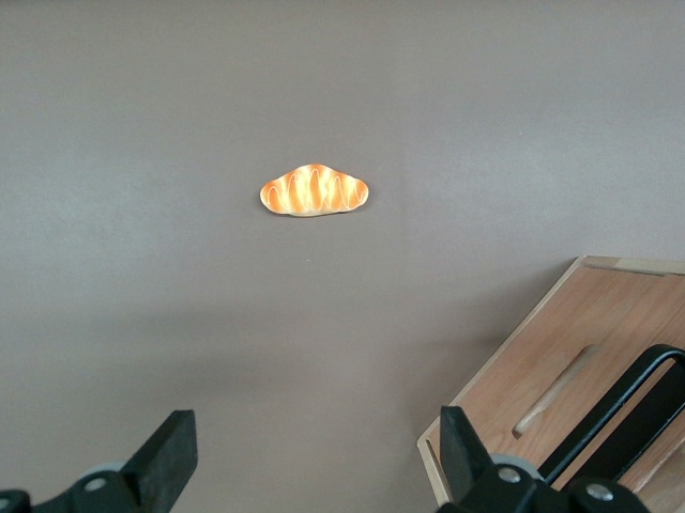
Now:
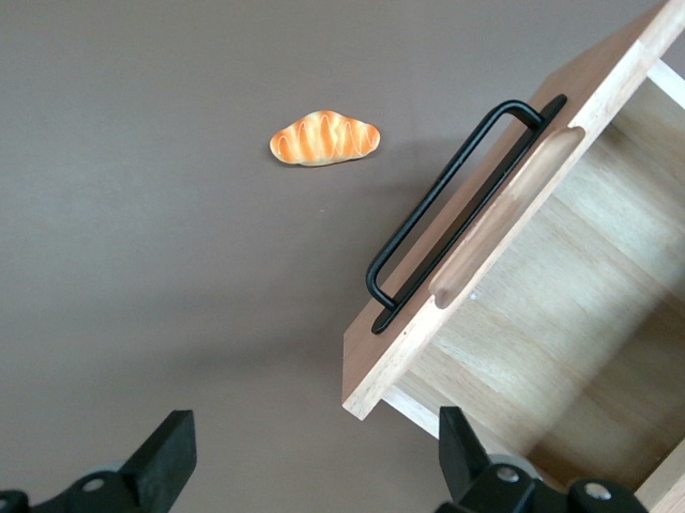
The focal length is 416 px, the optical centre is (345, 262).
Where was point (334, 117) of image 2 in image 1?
[324, 171]
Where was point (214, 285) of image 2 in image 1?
[196, 329]
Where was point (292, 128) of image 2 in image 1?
[283, 180]
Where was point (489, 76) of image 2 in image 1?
[478, 140]
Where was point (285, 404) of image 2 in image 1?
[259, 454]
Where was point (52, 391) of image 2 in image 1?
[20, 429]
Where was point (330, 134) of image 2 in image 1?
[319, 187]
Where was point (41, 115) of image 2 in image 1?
[39, 153]
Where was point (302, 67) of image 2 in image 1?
[296, 122]
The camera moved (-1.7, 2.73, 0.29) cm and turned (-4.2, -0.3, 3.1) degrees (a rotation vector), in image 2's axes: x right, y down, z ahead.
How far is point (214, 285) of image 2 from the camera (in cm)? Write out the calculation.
Same point in image 1: (196, 329)
Lens distortion: small
Corrected for the turn = (196, 329) rotated by (4.2, 0.3, -3.1) degrees = (203, 306)
Shift in y = 306 − 285 = 21 px
Pixels from centre = 306 − 262 = 44 px
Depth = (focal length × move down − pixels from centre × move ahead) / shift = (416 × 2.73 − 44 × 0.29) / 21 = (1135.68 − 12.76) / 21 = 1122.92 / 21 = 53.5 cm
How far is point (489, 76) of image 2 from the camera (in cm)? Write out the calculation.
Same point in image 1: (478, 140)
Lens distortion: small
Corrected for the turn = (478, 140) rotated by (4.2, 0.3, -3.1) degrees = (476, 99)
Shift in y = 99 − 76 = 23 px
Pixels from centre = 99 − 262 = -163 px
Depth = (focal length × move down − pixels from centre × move ahead) / shift = (416 × 2.73 − (-163) × 0.29) / 23 = (1135.68 − (-47.27)) / 23 = 1182.95 / 23 = 51.4 cm
